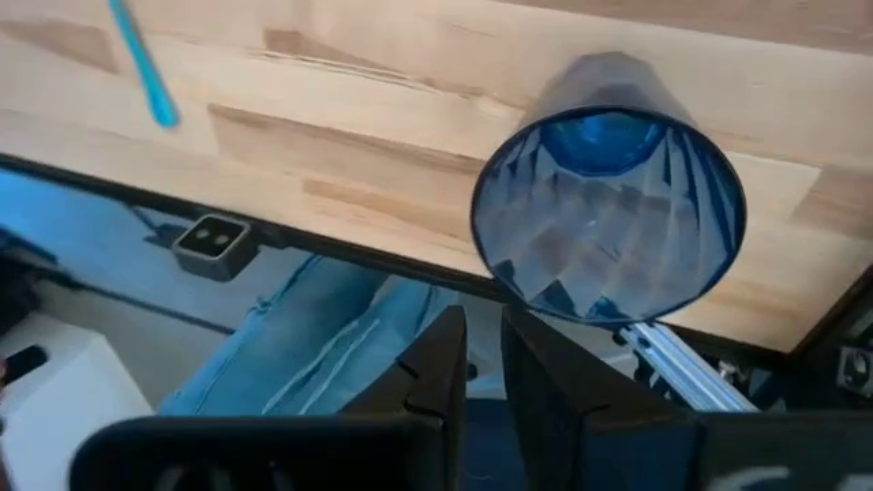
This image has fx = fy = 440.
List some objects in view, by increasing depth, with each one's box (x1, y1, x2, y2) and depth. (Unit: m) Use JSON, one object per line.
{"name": "blue plastic cup", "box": [471, 53, 746, 325], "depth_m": 0.228}
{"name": "blue plastic spoon", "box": [109, 0, 179, 128], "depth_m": 0.325}

